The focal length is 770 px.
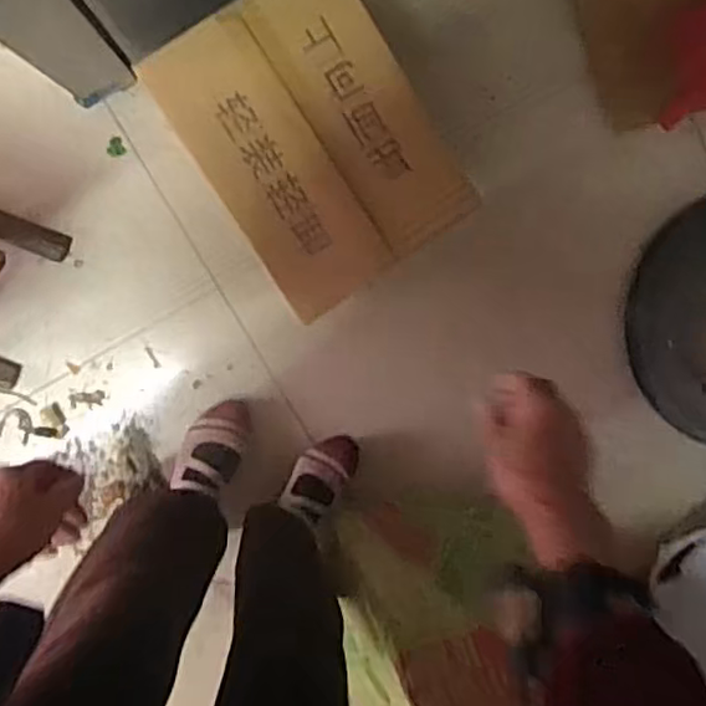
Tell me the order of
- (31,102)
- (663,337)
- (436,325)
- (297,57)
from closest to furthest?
(297,57)
(31,102)
(663,337)
(436,325)

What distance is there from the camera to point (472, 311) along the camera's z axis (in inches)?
57.06

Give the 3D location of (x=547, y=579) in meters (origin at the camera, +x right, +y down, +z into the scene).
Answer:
(0.127, 0.145, 0.505)

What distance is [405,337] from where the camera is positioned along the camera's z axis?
1470mm

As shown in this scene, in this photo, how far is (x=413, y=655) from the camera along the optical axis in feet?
3.157

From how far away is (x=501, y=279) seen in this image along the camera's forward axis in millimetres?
1430

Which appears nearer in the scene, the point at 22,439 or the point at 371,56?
the point at 371,56

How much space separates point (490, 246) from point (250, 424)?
22.03 inches

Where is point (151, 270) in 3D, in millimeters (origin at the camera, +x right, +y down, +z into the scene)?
(-316, -134, 1213)

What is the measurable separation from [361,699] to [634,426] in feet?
2.111

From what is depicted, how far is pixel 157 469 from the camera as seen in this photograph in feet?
4.116

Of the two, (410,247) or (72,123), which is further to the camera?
(72,123)

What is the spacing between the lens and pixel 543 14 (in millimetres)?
1230

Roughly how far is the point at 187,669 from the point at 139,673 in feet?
0.162

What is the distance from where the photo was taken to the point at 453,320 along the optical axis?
1.459 metres

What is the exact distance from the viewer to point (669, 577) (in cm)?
123.8

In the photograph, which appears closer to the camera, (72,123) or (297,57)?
(297,57)

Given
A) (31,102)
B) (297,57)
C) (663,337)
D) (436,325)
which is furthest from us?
(436,325)

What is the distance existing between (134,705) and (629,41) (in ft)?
3.810

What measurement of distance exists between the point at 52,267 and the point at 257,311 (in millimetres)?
323

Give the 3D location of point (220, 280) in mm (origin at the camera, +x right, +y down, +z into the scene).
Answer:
(-207, -119, 1213)

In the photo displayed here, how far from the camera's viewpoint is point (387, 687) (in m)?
1.164

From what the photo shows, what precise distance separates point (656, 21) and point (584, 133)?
21.0cm
